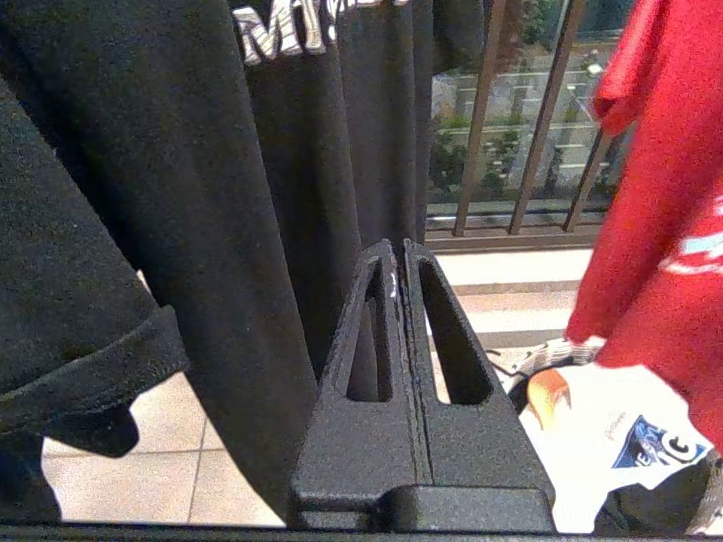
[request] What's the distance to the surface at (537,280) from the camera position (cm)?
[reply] 111.6 cm
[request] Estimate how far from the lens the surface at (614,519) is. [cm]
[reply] 77.3 cm
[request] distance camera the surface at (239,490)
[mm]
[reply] 1078 mm
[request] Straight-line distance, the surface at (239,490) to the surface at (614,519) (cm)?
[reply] 74.8 cm
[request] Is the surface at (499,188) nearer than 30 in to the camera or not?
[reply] no
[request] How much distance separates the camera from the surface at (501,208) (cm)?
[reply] 117.1 cm
